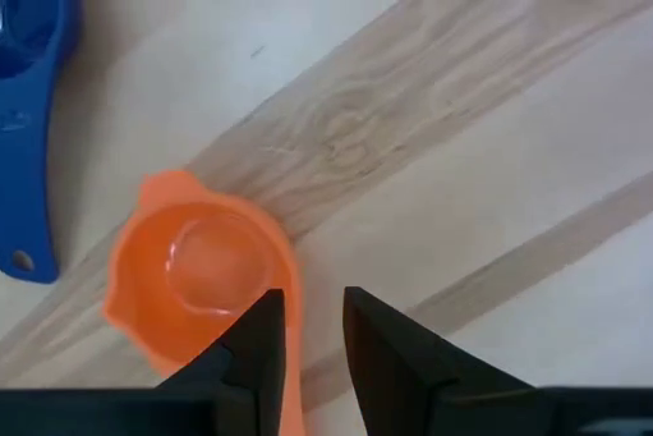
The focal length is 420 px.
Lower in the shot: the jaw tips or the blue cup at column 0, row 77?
the jaw tips
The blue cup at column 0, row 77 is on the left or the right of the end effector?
left
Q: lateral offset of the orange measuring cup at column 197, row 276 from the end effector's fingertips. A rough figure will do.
left: 4 cm
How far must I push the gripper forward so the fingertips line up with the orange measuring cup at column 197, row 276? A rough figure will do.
approximately 4 cm
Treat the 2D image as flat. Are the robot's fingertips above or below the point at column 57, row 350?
above
